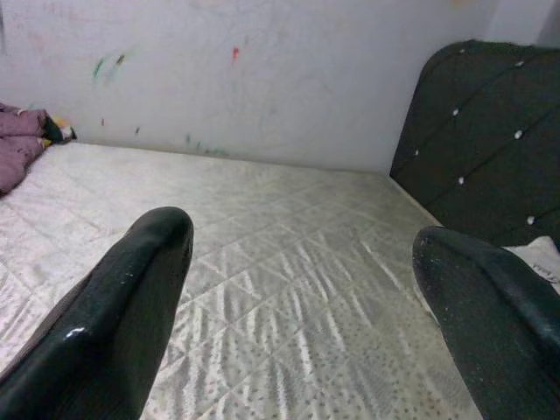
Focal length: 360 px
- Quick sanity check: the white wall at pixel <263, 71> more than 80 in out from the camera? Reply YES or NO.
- NO
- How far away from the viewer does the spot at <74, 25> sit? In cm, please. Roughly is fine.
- 111 cm, roughly.
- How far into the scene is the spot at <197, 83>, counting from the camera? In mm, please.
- Depth: 1245 mm.
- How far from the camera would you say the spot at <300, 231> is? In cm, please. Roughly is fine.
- It's roughly 97 cm from the lens.
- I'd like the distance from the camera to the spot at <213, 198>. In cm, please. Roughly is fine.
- The camera is 105 cm from the spot at <213, 198>.
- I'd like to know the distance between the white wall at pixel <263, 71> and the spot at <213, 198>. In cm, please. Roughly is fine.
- About 52 cm.
